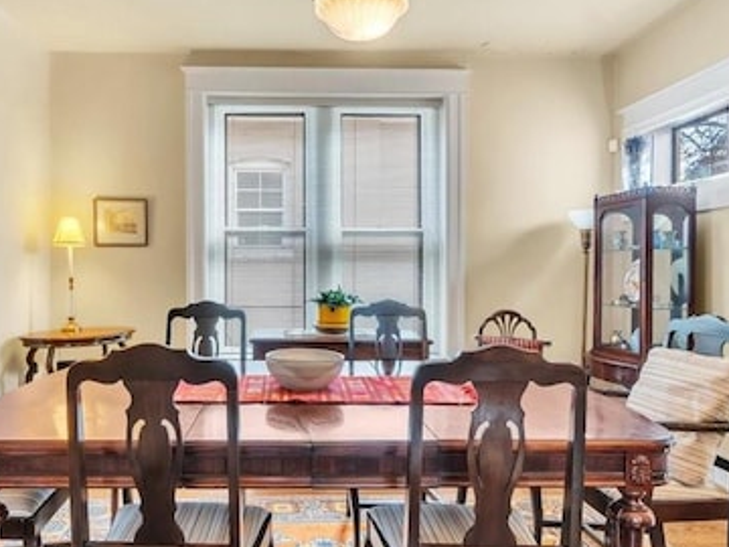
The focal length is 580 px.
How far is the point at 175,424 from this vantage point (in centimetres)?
132

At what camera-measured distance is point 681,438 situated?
2075 millimetres

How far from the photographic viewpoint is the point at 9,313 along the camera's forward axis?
11.4 feet

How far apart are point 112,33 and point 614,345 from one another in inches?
149

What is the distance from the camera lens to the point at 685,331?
2.41 metres

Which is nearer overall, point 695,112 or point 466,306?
point 695,112

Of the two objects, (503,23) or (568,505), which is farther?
(503,23)

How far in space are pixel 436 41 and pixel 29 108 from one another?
279 cm

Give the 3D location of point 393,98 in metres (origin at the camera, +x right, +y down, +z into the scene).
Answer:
(0.19, -1.28, 4.34)

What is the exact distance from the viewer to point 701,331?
234cm

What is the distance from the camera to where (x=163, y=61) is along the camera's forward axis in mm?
4112

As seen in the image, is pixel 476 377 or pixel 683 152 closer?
pixel 476 377

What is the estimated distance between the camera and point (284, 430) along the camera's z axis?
5.13ft

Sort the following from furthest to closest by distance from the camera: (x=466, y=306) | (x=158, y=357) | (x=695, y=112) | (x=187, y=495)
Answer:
(x=466, y=306) > (x=695, y=112) > (x=187, y=495) > (x=158, y=357)

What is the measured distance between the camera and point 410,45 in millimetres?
4166

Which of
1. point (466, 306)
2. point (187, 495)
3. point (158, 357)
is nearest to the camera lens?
point (158, 357)

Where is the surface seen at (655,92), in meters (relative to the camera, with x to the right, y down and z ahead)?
(1.85, -1.17, 4.05)

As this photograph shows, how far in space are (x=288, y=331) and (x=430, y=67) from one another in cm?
216

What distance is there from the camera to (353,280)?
4.42 m

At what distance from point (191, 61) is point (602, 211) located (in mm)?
2964

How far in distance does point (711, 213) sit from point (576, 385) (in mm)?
2704

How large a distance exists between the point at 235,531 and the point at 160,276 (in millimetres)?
3083

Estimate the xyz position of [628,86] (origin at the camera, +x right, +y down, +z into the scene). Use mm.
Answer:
(1807, -1305, 4340)
